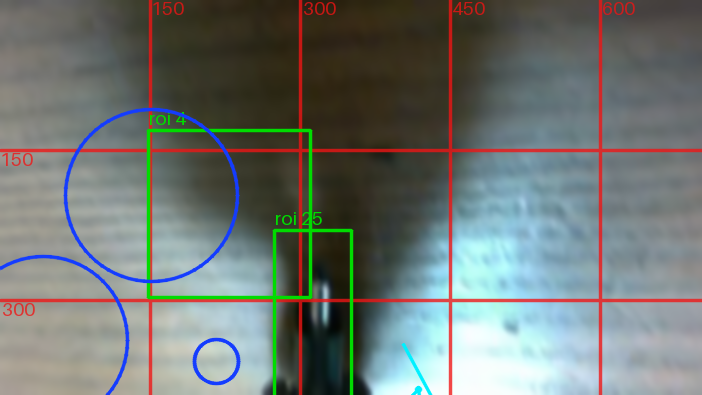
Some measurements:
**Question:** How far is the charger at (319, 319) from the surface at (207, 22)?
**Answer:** 5 centimeters.

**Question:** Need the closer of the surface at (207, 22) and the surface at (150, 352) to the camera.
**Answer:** The surface at (207, 22).

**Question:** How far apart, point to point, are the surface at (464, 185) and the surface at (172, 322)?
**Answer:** 6 centimeters.

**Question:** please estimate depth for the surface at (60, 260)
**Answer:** 9 centimeters.

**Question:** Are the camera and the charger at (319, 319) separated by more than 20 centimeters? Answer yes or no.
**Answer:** No.

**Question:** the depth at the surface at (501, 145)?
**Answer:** 7 centimeters.

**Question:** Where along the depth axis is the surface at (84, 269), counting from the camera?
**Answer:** 9 centimeters.

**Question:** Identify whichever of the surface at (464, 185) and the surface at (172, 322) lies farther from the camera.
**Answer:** The surface at (172, 322).

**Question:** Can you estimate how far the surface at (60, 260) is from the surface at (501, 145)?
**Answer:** 7 centimeters.

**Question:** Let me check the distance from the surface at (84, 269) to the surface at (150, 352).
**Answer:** 2 centimeters.

